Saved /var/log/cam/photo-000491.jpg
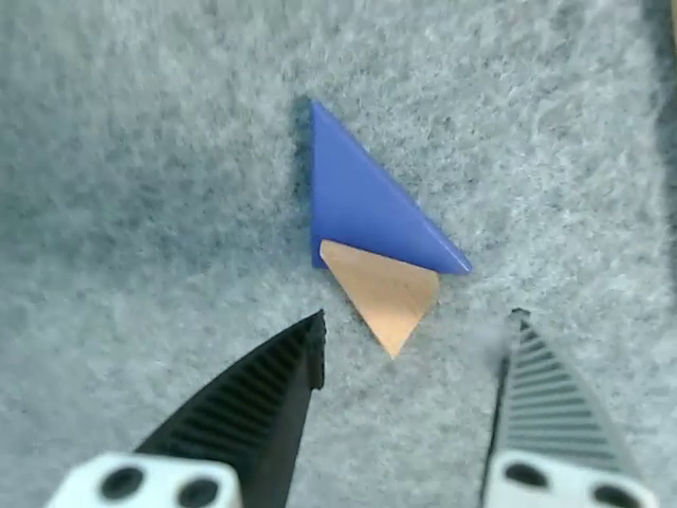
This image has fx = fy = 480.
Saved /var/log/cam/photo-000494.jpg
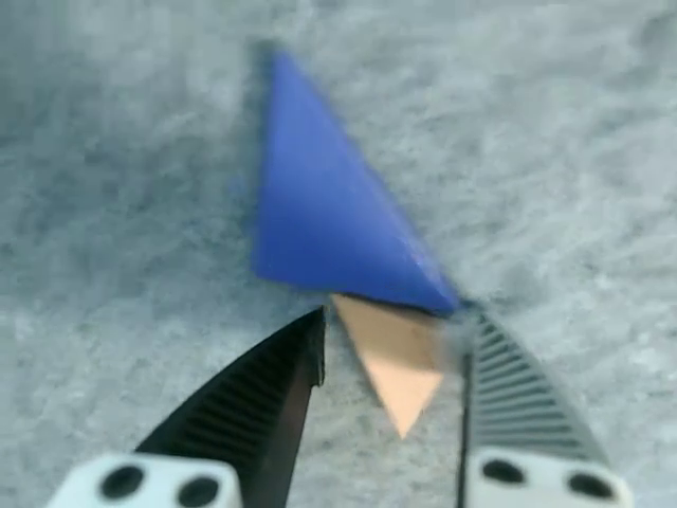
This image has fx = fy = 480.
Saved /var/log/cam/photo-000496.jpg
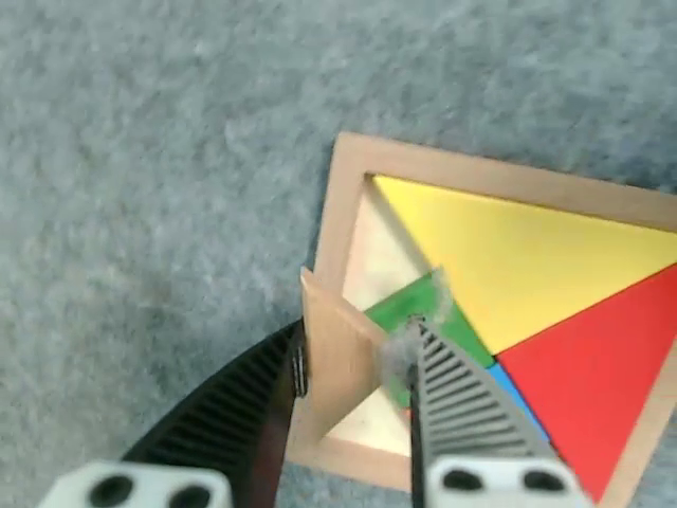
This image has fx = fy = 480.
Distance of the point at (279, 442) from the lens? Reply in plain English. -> The z-distance from the camera to the point at (279, 442) is 10.3 cm.
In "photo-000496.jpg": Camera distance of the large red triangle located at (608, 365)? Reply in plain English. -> The z-distance from the camera to the large red triangle located at (608, 365) is 14.8 cm.
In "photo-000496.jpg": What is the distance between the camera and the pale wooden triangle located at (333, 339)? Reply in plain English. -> By my estimate, the pale wooden triangle located at (333, 339) is 11.9 cm from the camera.
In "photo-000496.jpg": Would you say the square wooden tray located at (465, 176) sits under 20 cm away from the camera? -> yes
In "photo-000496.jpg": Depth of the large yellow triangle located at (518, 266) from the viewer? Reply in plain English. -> The depth at the large yellow triangle located at (518, 266) is 14.3 cm.
